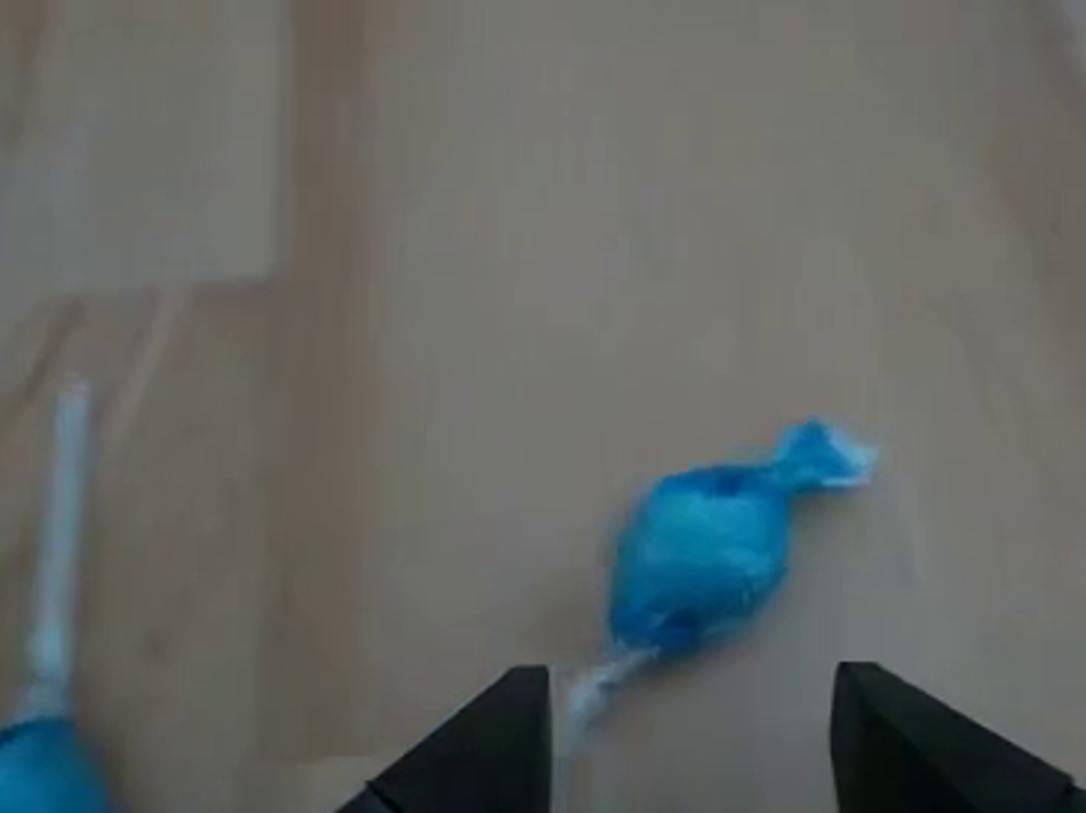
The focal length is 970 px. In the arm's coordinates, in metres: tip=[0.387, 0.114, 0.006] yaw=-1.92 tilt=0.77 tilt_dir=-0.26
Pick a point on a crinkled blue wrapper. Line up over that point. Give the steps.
Crinkled blue wrapper: at (698, 574)
Going straight down, the gripper lands at: (672, 729)
Offset right in the image ≈ 0.004 m
Offset up in the image ≈ 0.016 m
Image right, in the arm's axes = (cos(yaw), sin(yaw)) = (cos(-1.92), sin(-1.92)) = (-0.342, -0.940)
Image up, in the arm's axes = (-sin(yaw), cos(yaw)) = (0.940, -0.342)
Move = offset right * image right + offset up * image up = 0.004 * (-0.342, -0.940) + 0.016 * (0.940, -0.342) = (0.014, -0.009) m
Goal = tip + move = (0.387, 0.114) + (0.014, -0.009) = (0.401, 0.105) m
Distance to move = sqrt(0.014^2 + (-0.009)^2) = 0.017 m
Lined up before moving (within 0.02 m)? 0.017 < 0.02, so yes
